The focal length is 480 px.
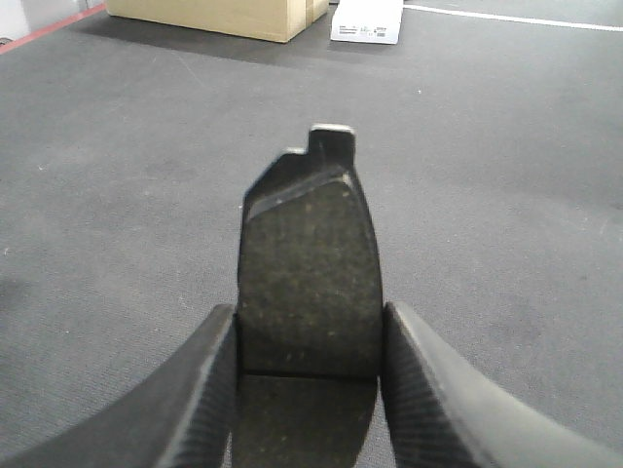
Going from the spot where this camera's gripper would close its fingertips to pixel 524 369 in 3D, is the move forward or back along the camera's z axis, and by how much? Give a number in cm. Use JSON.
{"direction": "forward", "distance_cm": 28.4}

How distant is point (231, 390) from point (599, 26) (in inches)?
51.28

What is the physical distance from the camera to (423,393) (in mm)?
86

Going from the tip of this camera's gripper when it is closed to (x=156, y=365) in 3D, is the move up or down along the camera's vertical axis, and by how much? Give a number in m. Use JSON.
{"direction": "down", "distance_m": 0.093}

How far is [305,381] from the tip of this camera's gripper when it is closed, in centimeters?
1.1

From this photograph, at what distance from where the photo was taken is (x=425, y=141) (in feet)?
2.293

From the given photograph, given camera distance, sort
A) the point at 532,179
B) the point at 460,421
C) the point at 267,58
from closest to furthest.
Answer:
the point at 460,421
the point at 532,179
the point at 267,58

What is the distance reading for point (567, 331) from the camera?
43.5cm

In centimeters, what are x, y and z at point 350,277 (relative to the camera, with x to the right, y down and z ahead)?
(1.0, 1.4, 11.5)

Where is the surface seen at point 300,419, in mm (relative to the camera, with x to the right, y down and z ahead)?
(-3, 51, 122)

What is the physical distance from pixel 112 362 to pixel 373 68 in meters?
0.703

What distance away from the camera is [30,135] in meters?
0.696

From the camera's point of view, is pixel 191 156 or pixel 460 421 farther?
pixel 191 156

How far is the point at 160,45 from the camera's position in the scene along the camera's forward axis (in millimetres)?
983

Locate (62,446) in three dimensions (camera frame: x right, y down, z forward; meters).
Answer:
(-0.032, 0.029, 0.062)

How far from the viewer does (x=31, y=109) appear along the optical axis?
75.8cm

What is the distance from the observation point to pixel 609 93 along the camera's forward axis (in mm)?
835

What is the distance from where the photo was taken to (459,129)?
0.730m

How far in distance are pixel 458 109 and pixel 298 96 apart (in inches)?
10.33

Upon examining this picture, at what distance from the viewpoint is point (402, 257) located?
1.661 ft

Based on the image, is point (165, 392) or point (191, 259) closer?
point (165, 392)

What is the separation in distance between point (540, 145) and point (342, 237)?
2.209 feet

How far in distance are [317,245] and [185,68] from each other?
861mm

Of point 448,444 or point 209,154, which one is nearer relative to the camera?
point 448,444

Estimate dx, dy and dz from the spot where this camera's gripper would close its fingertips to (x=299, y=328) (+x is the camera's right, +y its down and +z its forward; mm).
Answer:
(-3, -3, -4)

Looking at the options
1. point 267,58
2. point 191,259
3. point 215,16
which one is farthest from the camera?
point 215,16

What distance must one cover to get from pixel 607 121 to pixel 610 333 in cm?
45.4
